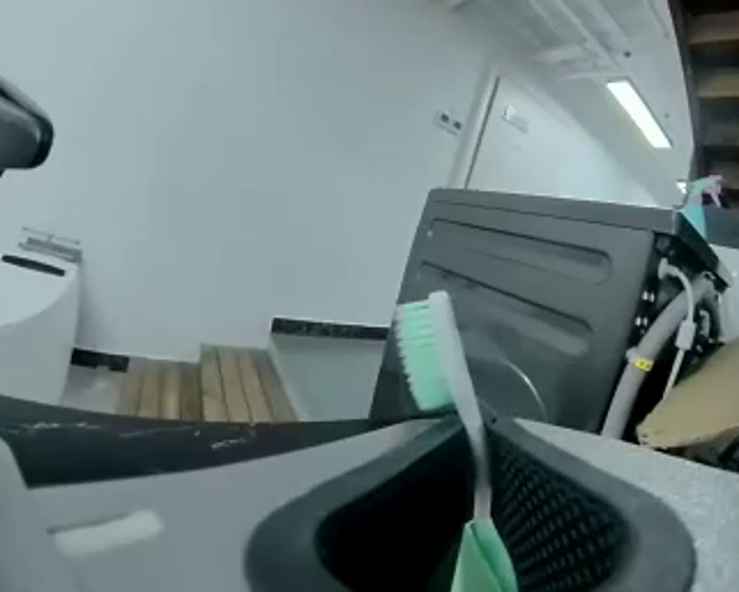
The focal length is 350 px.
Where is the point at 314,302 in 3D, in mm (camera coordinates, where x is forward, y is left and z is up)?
(2021, 309, -40)

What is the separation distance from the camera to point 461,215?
23.95 inches

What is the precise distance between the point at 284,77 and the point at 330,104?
273 millimetres

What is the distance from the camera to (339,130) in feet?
5.831

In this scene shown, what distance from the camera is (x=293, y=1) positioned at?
1.468 metres

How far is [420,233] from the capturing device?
0.724 metres

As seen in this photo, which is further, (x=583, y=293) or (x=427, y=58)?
(x=427, y=58)

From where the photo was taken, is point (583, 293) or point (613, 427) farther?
point (583, 293)

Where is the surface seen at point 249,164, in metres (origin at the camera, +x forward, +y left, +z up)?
(1.691, 0.612, 0.624)

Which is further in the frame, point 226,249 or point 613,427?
point 226,249

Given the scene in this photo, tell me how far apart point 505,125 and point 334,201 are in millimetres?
1292

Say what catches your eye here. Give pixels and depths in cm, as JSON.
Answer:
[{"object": "grey metal cabinet", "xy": [528, 286], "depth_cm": 45.7}]

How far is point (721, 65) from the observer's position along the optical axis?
0.794 m

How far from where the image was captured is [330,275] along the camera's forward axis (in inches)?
79.05

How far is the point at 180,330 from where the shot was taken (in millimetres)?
1809

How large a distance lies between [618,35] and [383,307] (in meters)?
2.225

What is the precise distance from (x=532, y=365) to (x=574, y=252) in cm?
16.6

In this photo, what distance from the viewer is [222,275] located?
5.932 ft
